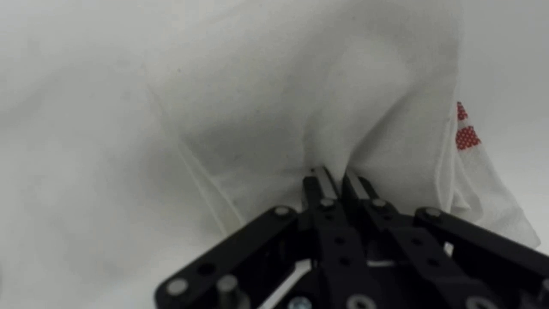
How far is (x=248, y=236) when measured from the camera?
0.108m

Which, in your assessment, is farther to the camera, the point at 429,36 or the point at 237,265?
the point at 429,36

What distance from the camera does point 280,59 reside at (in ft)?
0.510

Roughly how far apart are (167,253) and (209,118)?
8.8 centimetres

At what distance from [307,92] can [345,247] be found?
87 mm

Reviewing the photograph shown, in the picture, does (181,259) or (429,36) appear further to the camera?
(181,259)

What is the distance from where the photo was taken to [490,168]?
168mm

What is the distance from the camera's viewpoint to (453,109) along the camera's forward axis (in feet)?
0.493

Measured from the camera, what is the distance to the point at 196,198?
0.186m

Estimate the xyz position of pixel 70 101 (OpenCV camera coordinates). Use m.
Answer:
(-0.123, -0.032, 0.188)

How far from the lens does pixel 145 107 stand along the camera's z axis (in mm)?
185

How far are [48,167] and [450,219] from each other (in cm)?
21.7

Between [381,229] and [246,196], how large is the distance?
81mm

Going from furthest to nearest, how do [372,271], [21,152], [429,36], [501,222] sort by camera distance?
[21,152] > [501,222] > [429,36] > [372,271]

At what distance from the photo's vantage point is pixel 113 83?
18.5 centimetres

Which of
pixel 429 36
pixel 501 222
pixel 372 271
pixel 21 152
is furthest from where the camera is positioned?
pixel 21 152

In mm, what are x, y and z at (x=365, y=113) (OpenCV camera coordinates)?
(43, -20, 150)

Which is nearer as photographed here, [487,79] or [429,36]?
[429,36]

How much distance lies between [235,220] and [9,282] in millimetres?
150

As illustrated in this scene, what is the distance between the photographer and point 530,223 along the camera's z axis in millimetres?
175

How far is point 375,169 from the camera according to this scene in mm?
157

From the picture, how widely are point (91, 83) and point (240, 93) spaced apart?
9.5 cm

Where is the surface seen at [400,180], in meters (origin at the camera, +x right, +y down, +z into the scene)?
(0.061, 0.012, 0.154)
